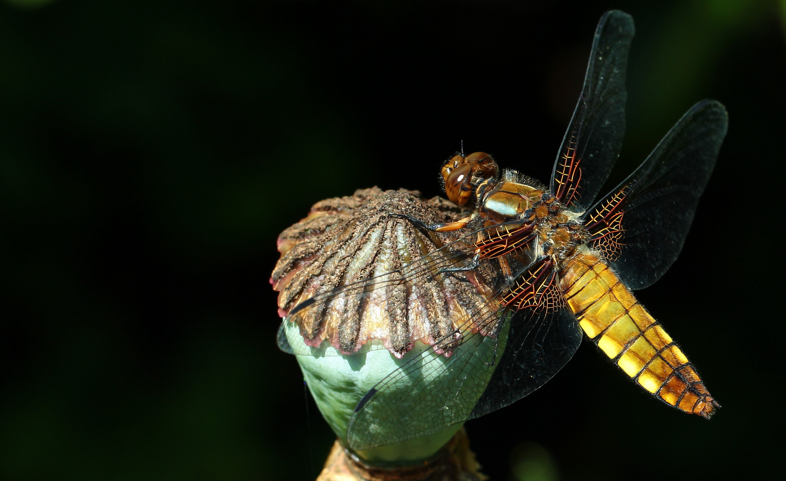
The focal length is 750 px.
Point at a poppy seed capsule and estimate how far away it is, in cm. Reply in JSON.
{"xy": [376, 315], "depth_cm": 8.8}
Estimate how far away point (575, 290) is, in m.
0.104
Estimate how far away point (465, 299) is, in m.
0.091
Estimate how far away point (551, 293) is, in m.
0.104
